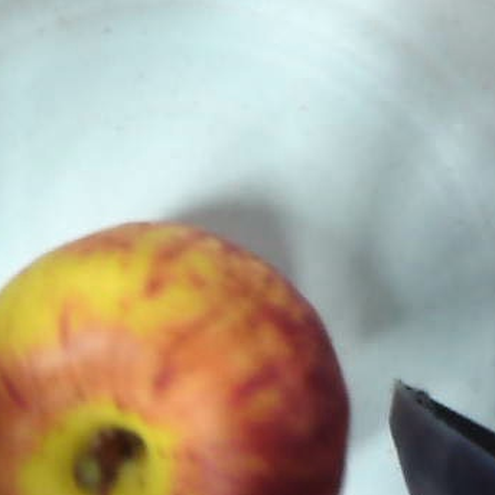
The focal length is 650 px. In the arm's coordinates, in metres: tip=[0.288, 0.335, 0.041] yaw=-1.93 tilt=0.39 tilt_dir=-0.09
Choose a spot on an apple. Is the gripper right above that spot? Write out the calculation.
Apple: at (143, 482)
Going straight down, the gripper lands at: (181, 397)
Gap right in the image: about -0.001 m
Gap up in the image: about -0.005 m
Image right, in the arm's axes = (cos(yaw), sin(yaw)) = (cos(-1.93), sin(-1.93)) = (-0.352, -0.936)
Image up, in the arm's axes = (-sin(yaw), cos(yaw)) = (0.936, -0.352)
Move = gap right * image right + gap up * image up = -0.001 * (-0.352, -0.936) + (-0.005) * (0.936, -0.352) = (-0.004, 0.003) m
Target = tip + move = (0.288, 0.335) + (-0.004, 0.003) = (0.284, 0.338) m
Distance to move = sqrt((-0.004)^2 + 0.003^2) = 0.005 m
Lined up (within 0.02 m)? 0.005 < 0.02, so yes
